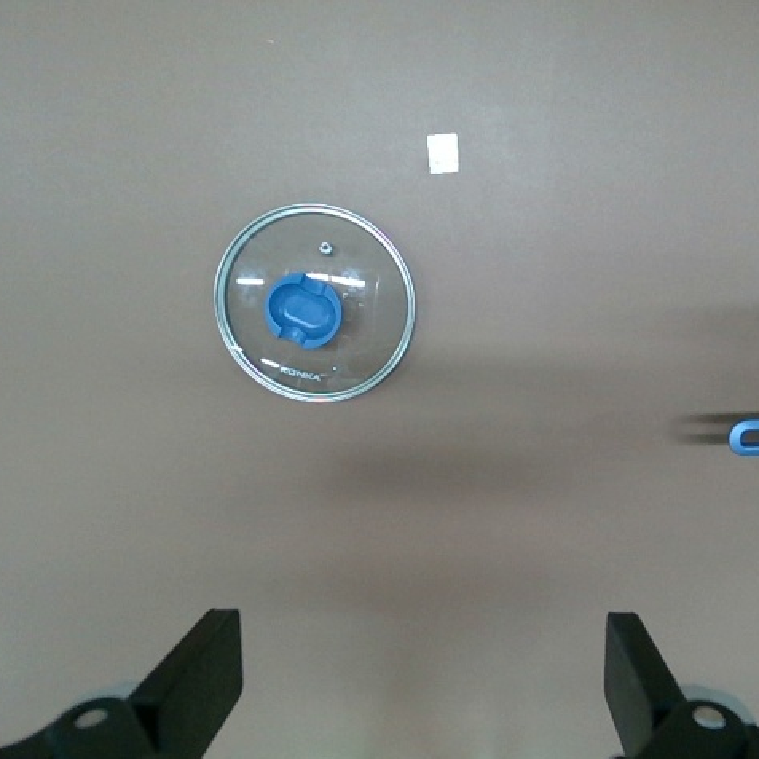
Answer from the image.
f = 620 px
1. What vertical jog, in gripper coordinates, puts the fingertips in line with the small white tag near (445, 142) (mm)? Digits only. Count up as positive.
235
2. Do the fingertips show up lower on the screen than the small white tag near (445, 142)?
yes
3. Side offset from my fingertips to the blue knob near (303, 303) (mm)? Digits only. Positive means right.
-119
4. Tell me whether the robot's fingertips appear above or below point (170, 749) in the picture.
above
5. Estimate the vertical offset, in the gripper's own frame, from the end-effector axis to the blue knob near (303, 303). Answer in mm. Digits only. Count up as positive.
101
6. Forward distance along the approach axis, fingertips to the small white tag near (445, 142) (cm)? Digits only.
37
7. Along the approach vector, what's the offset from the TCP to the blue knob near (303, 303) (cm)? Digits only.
34
